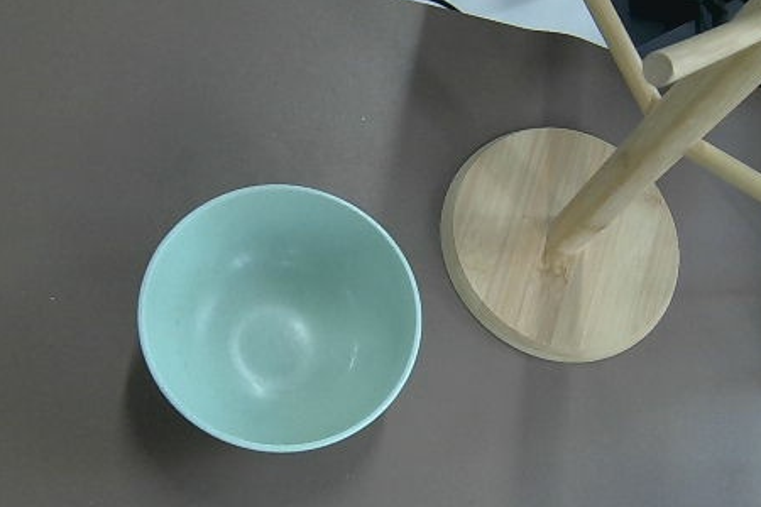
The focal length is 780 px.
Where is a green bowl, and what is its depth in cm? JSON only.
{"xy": [278, 301], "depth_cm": 41.9}
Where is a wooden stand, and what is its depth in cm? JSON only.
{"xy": [560, 245], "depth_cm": 45.3}
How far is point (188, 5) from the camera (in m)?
0.478
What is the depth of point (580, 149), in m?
0.489
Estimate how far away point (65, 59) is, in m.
0.452
